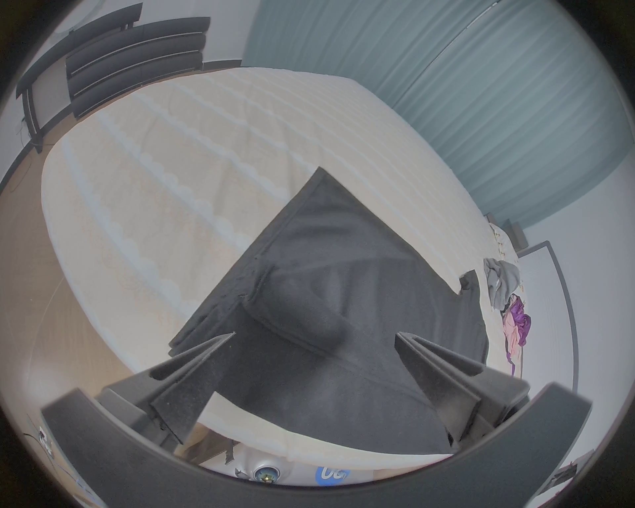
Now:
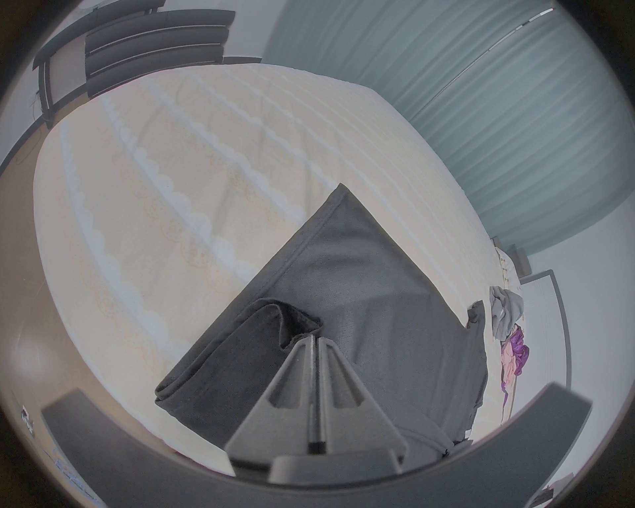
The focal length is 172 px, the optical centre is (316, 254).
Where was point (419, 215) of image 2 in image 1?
[400, 192]
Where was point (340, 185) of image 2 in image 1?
[319, 168]
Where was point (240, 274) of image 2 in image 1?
[238, 244]
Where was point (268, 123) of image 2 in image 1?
[252, 122]
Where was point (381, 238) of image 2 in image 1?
[361, 211]
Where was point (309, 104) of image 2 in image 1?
[288, 101]
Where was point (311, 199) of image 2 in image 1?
[294, 182]
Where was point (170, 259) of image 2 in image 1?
[180, 237]
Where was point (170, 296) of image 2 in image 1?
[182, 265]
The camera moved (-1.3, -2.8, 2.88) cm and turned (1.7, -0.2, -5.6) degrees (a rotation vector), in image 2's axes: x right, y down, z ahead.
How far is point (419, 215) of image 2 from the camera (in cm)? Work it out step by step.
In image 1: (400, 192)
Lens distortion: too large to triangulate
Depth ≈ 31.8 cm
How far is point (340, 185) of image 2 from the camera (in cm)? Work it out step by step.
In image 1: (319, 168)
Lens distortion: small
Without the rotation = (319, 168) rotated by (-1.7, 0.2, 5.6) degrees = (328, 175)
Parallax in x = 328 - 340 = -12 px
Pixels from centre = 328 - 316 = 12 px
Depth = (focal length * move right - pixels from centre * move ahead) / parallax = (172 * (-1.3) - 12 * 2.88) / (-12) = (-223.6 - 34.56) / (-12) = -258.16 / (-12) = 21.5 cm
